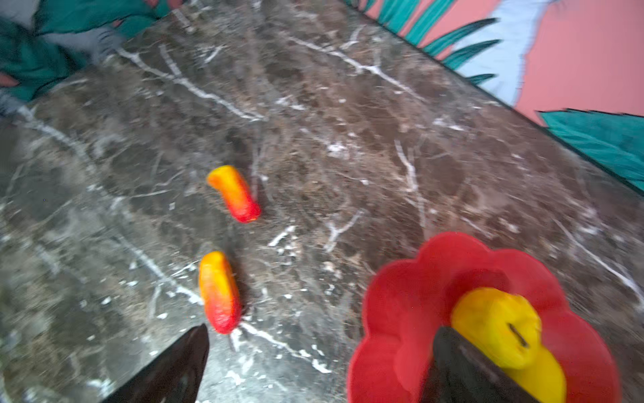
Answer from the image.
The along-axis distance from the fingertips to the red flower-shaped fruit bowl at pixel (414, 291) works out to 13.1 cm.
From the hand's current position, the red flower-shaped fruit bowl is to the right.
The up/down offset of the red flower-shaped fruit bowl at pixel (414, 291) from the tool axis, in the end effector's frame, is 11.5 cm down.
